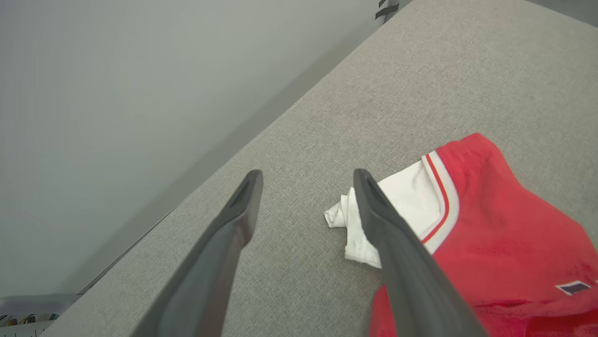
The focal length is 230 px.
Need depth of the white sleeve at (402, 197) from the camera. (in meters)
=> Somewhere near 0.227 m.
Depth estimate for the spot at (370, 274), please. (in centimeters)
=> I'd say 20.7 cm.
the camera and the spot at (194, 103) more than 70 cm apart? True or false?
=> false
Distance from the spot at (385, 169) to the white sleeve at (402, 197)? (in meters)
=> Roughly 0.038 m.
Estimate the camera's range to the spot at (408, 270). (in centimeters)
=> The camera is 6.0 cm from the spot at (408, 270).
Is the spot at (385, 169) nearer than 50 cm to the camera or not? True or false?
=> true
